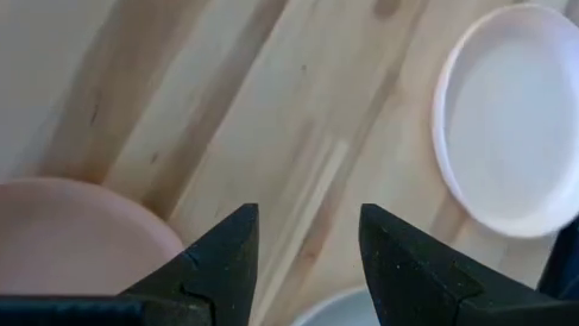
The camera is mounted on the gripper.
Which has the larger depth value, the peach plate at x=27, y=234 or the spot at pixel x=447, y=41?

spot at pixel x=447, y=41

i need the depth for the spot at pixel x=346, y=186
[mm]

279

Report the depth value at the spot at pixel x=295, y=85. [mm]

262

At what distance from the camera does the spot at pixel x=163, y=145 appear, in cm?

23.4

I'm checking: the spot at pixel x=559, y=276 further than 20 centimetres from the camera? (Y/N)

Y

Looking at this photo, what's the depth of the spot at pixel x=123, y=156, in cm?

22.6

